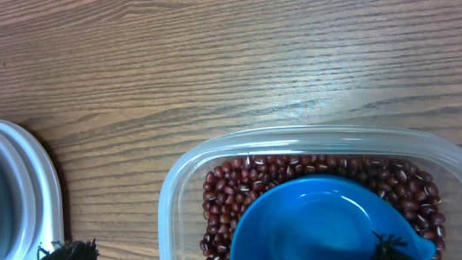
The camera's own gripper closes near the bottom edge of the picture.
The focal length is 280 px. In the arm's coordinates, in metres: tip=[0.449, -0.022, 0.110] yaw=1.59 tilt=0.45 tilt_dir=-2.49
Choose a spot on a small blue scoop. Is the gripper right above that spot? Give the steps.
Small blue scoop: pixel (305, 240)
Spot straight below the gripper: (261, 217)
Offset right in the image ≈ 0.022 m
Offset up in the image ≈ -0.015 m
Image right, in the arm's axes = (cos(yaw), sin(yaw)) = (cos(1.59), sin(1.59)) = (-0.019, 1.000)
Image up, in the arm's axes = (-sin(yaw), cos(yaw)) = (-1.000, -0.019)
Move = offset right * image right + offset up * image up = 0.022 * (-0.019, 1.000) + (-0.015) * (-1.000, -0.019) = (0.015, 0.022) m
Goal = tip + move = (0.449, -0.022) + (0.015, 0.022) = (0.464, 0.000) m
Distance to move = sqrt(0.015^2 + 0.022^2) = 0.027 m
Lined up (within 0.02 m)? 0.027 >= 0.02, so no
